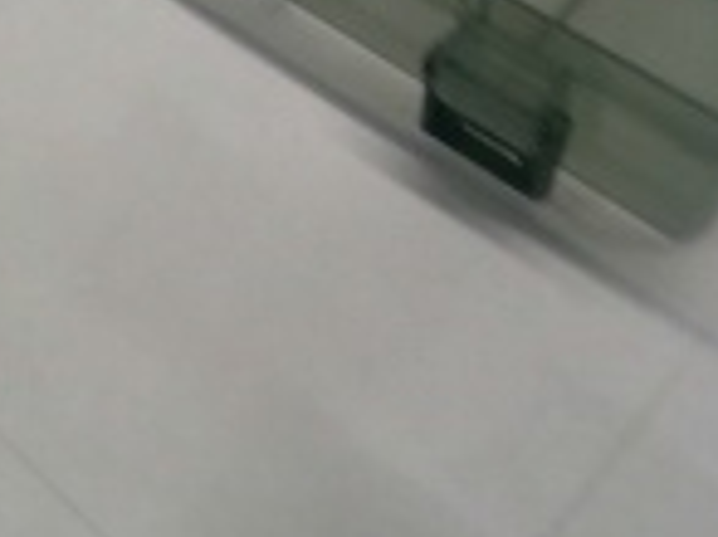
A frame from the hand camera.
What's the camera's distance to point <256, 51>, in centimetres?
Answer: 21.9 centimeters
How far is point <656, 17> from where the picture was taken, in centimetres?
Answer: 21.5 centimeters
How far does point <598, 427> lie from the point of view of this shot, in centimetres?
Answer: 18.5 centimeters
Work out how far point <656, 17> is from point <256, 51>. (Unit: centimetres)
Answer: 8.1 centimeters
